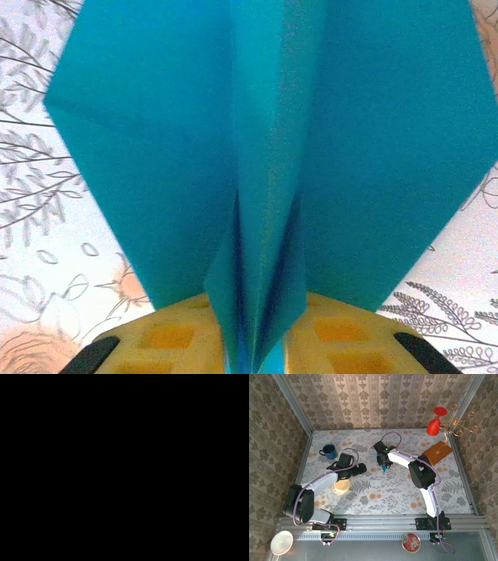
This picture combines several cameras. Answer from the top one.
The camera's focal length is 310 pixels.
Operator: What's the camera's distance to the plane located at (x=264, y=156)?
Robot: Roughly 9.0 centimetres.
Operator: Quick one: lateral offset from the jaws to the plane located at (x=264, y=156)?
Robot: 0.3 centimetres to the right.
